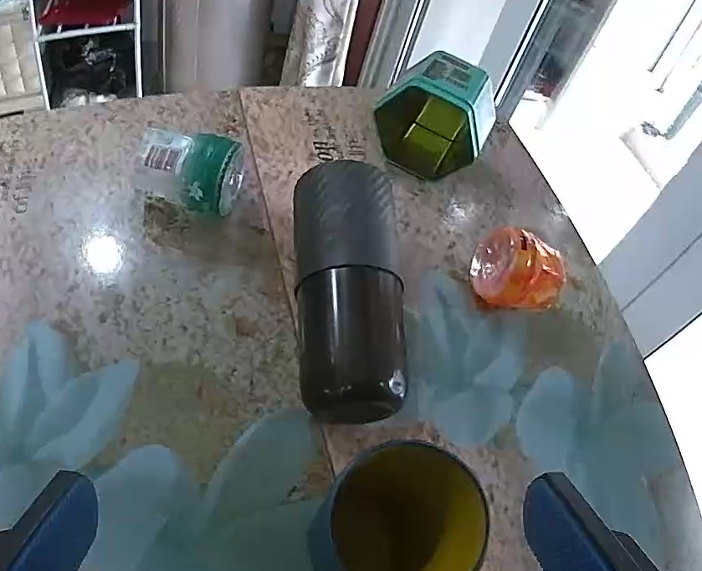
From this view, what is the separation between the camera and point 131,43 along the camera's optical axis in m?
1.323

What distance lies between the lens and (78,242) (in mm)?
370

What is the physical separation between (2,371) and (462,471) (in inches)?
12.12

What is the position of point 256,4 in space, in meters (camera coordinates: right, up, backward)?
(-0.266, 0.841, -1.350)

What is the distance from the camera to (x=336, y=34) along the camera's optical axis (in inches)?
53.92

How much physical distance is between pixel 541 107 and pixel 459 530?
201.3 cm

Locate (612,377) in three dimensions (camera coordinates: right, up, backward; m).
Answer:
(0.240, -0.078, -0.420)

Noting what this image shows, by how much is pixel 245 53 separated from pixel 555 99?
105.8 centimetres

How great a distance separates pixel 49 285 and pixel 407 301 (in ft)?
0.924

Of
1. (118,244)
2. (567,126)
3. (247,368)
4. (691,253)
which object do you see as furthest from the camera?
(567,126)

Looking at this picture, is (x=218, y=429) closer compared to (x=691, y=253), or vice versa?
(x=218, y=429)

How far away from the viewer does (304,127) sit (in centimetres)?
50.4

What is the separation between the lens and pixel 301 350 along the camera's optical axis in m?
0.318

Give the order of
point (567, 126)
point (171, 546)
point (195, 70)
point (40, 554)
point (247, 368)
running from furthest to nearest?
point (567, 126)
point (195, 70)
point (247, 368)
point (171, 546)
point (40, 554)

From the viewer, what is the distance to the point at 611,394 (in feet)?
1.340

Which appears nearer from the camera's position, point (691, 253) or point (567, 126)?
point (691, 253)

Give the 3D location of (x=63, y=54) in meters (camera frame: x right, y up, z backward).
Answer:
(-0.905, 0.768, -1.349)

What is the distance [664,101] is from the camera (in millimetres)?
2112

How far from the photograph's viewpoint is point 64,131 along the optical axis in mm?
437

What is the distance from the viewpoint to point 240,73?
4.967ft

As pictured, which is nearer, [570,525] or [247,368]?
[570,525]

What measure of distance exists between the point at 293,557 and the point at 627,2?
5.722ft

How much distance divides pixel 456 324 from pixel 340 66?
1.284 meters
